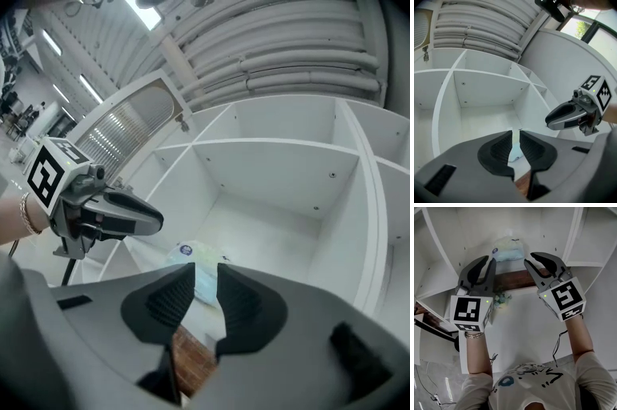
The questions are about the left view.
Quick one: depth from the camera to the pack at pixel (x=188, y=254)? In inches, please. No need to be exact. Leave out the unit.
9
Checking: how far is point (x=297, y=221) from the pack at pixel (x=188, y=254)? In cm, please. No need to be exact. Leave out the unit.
33
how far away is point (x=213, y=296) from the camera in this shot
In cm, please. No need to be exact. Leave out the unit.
16
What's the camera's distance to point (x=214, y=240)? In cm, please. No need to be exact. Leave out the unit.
42
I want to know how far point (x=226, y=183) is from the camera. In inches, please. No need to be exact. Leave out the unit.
17
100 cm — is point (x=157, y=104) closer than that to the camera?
Yes
